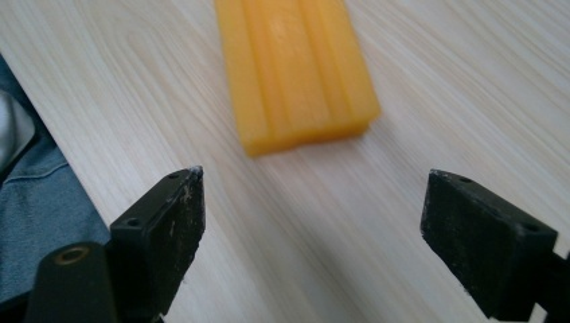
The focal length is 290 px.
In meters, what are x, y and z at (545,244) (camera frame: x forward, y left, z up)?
(0.061, -0.055, -0.018)

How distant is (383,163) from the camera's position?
169 mm

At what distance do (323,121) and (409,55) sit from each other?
8.7 cm

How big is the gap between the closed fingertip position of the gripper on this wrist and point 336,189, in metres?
0.057

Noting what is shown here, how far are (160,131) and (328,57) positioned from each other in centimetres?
10.5

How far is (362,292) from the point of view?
0.151 meters

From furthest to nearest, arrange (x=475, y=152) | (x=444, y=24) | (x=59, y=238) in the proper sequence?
(x=59, y=238) > (x=444, y=24) > (x=475, y=152)

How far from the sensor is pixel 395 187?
6.50 inches

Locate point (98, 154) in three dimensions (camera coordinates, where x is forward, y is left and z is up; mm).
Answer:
(168, 108, 4)

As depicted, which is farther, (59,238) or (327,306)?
(59,238)

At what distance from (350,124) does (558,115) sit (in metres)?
0.137

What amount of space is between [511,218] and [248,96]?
0.386 ft

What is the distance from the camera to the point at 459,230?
7.9cm

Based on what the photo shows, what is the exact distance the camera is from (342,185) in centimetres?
16.5

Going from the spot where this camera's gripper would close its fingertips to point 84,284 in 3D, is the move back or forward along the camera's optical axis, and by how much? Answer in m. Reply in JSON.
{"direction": "back", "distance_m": 0.060}

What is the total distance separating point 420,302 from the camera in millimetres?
150

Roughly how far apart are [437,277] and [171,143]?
6.46 inches

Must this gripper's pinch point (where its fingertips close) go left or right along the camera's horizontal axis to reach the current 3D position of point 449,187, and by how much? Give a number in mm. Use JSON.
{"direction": "right", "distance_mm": 38}

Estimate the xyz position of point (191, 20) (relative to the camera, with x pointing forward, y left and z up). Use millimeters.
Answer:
(191, 61, 92)

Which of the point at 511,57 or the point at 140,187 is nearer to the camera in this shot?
the point at 140,187

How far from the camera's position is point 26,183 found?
9.63 inches

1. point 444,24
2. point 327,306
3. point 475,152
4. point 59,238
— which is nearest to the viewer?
point 327,306

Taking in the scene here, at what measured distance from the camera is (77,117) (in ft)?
0.570

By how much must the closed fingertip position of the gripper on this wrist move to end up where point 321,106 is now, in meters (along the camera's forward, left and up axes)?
(0.036, -0.010, 0.034)

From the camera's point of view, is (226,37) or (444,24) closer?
(226,37)

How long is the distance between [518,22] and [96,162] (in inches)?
11.06

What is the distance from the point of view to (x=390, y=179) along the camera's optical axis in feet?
0.545
